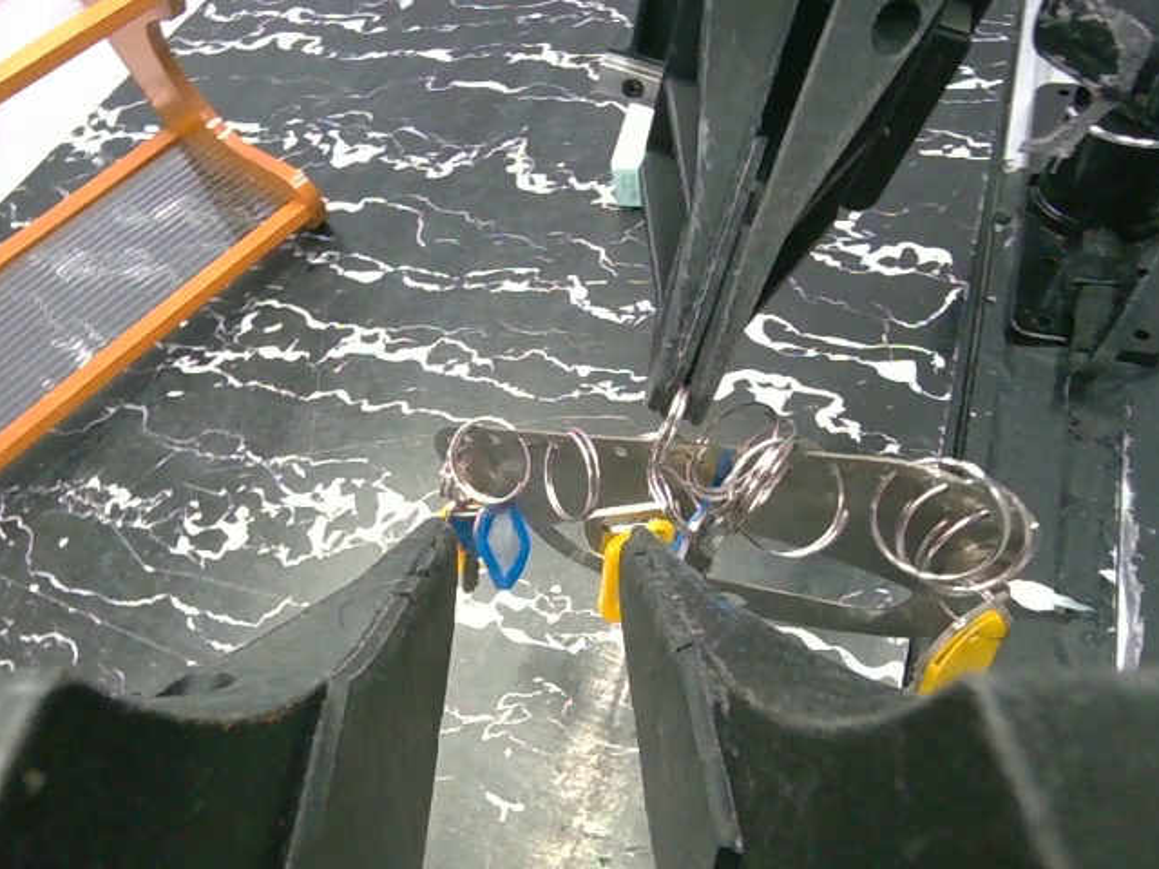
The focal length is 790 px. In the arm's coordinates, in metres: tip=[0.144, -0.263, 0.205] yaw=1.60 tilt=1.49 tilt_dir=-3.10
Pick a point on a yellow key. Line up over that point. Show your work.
Yellow key: at (980, 641)
Where the gripper would land: (622, 764)
Offset right in the picture ≈ 0.093 m
Offset up in the picture ≈ -0.008 m (measured parallel to the ground, though from here the point appears above the landing spot)
Picture right, in the arm's axes = (cos(yaw), sin(yaw)) = (cos(1.60), sin(1.60)) = (-0.029, 1.000)
Picture up, in the arm's axes = (-sin(yaw), cos(yaw)) = (-1.000, -0.029)
Move = offset right × picture right + offset up × picture up = 0.093 × (-0.029, 1.000) + (-0.008) × (-1.000, -0.029) = (0.005, 0.093) m
Target = tip + move = (0.144, -0.263) + (0.005, 0.093) = (0.149, -0.170) m
Length of the move = √(0.005² + 0.093²) = 0.093 m
Already lined up (within 0.02 m)? 0.093 ≥ 0.02, so no
